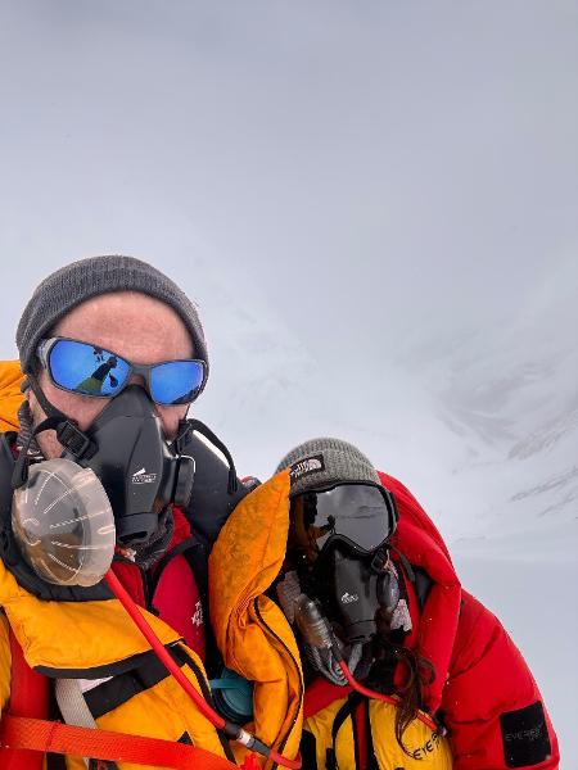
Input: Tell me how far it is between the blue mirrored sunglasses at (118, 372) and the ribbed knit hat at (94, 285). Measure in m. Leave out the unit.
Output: 0.086
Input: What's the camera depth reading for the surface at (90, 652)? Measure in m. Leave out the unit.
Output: 0.550
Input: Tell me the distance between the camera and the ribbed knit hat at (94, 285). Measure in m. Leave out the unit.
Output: 0.672
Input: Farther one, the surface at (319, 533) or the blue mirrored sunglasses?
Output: surface at (319, 533)
